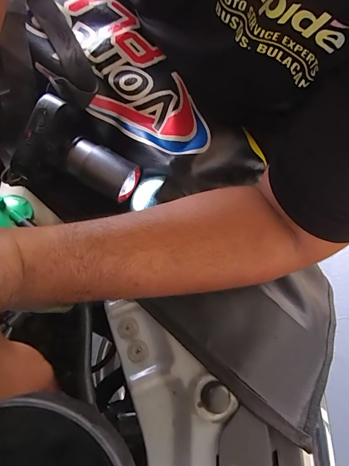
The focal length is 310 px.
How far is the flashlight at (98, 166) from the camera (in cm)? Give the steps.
Edge pixels: (68, 151), (135, 188)
True span ≈ 8.0 cm
Apparent span = √((135 - 68)² + (188 - 151)²) = 77 px
Distance from the camera = focal length · true span / apparent span = 310 · 8.0 / 77 = 32.2 cm
